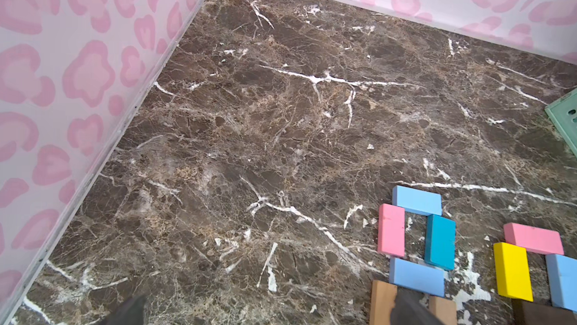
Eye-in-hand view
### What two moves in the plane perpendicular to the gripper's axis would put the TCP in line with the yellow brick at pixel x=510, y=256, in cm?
31.0 cm to the right, then 16.3 cm down.

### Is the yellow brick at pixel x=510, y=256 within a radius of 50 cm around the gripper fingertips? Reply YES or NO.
YES.

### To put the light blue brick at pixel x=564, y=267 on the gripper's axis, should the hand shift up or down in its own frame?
Down.

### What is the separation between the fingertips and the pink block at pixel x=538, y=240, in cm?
43.4 cm.

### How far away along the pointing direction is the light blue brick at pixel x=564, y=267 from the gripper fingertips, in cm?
17.2 cm.

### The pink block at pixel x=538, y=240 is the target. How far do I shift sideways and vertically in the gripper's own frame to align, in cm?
35.5 cm to the right, then 15.2 cm down.

